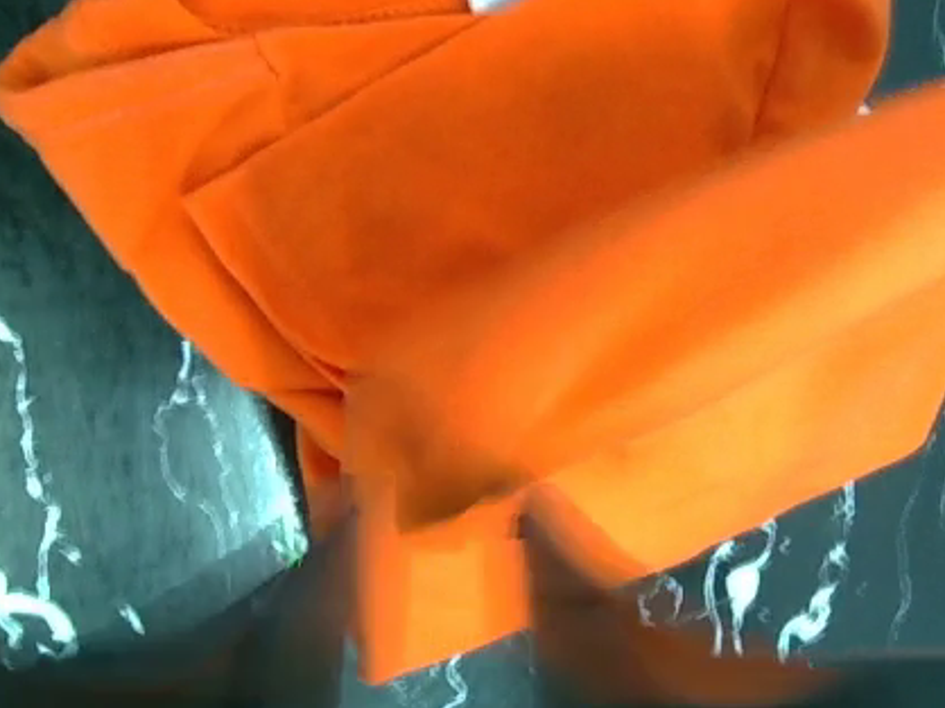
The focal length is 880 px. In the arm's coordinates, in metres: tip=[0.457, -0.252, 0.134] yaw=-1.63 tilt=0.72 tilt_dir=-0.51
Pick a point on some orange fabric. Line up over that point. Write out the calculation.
Orange fabric: pixel (344, 202)
Where the gripper would land: (317, 380)
Error right in the image ≈ 0.009 m
Error up in the image ≈ 0.047 m
Image right, in the arm's axes = (cos(yaw), sin(yaw)) = (cos(-1.63), sin(-1.63)) = (-0.059, -0.998)
Image up, in the arm's axes = (-sin(yaw), cos(yaw)) = (0.998, -0.059)
Move = error right × image right + error up × image up = 0.009 × (-0.059, -0.998) + 0.047 × (0.998, -0.059) = (0.046, -0.012) m
Goal = tip + move = (0.457, -0.252) + (0.046, -0.012) = (0.503, -0.264) m
Length of the move = √(0.046² + (-0.012)²) = 0.048 m
Lined up already (within 0.02 m)? 0.048 ≥ 0.02, so no
